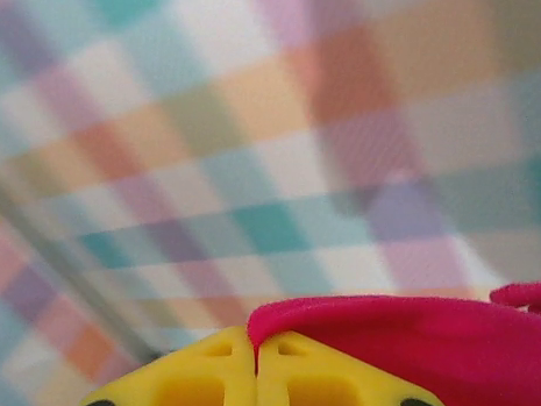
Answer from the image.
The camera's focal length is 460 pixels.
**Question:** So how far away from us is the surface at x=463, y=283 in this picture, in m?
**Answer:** around 0.565 m

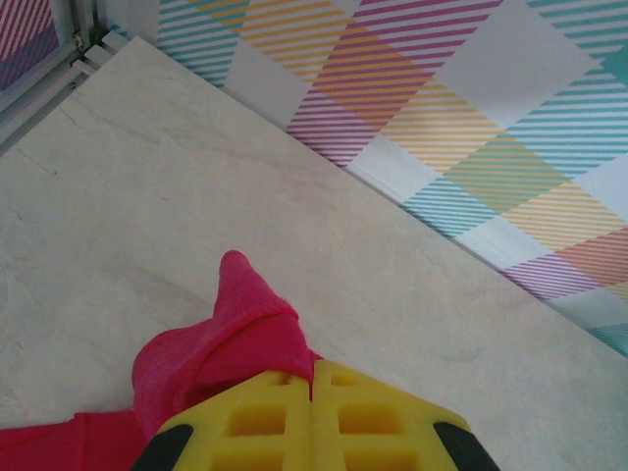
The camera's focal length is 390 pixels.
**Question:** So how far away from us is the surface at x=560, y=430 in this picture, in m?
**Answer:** around 0.477 m

